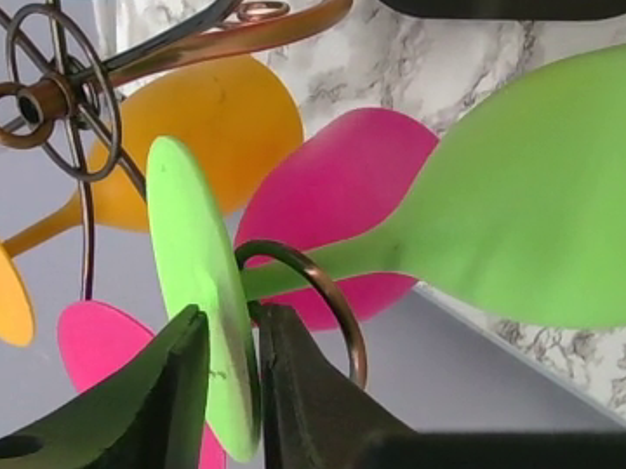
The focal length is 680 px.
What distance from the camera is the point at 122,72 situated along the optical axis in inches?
8.20

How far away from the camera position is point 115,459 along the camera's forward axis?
0.225ft

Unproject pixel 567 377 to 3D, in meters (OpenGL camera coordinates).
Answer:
(0.200, -0.113, -0.549)

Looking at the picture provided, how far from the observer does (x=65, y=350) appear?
22.8cm

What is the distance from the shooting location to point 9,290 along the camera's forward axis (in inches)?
10.27

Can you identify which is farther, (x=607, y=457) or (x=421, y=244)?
(x=421, y=244)

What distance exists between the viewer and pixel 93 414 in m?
0.08

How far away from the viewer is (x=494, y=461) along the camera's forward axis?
33mm

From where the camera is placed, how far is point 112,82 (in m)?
0.21

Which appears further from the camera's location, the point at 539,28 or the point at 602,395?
the point at 602,395

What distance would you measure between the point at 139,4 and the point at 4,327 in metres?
0.46

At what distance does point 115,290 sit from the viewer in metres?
0.59

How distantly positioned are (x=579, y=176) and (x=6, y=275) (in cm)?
20.6

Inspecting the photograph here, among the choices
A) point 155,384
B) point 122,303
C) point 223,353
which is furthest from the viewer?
point 122,303

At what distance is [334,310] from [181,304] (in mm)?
41

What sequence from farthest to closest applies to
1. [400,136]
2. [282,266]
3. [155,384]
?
[400,136], [282,266], [155,384]

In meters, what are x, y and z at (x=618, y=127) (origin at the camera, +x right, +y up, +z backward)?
(0.067, 0.024, -0.155)

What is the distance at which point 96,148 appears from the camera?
8.82 inches

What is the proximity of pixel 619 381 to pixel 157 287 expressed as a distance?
380 millimetres

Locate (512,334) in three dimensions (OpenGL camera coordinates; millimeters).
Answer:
(161, -81, -565)

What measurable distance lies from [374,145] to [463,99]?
22.2 centimetres

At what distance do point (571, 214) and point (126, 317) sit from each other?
125 mm

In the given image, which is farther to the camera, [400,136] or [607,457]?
[400,136]
